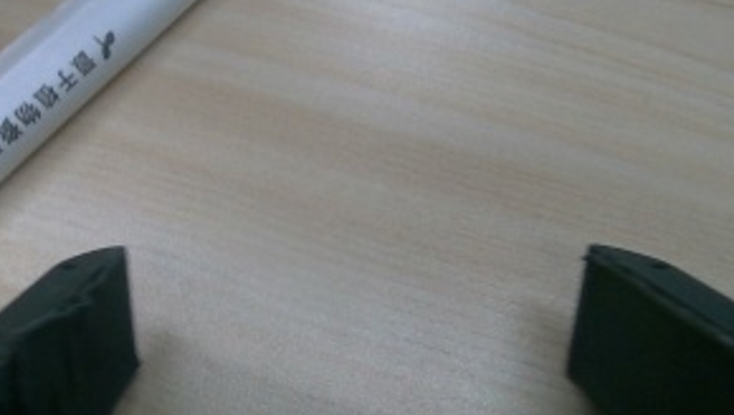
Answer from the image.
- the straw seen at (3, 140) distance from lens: 0.109 meters
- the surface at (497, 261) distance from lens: 0.117 meters
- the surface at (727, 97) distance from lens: 0.146 meters
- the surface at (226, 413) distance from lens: 0.096 meters
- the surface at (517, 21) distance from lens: 0.154 meters
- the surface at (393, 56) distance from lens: 0.144 meters
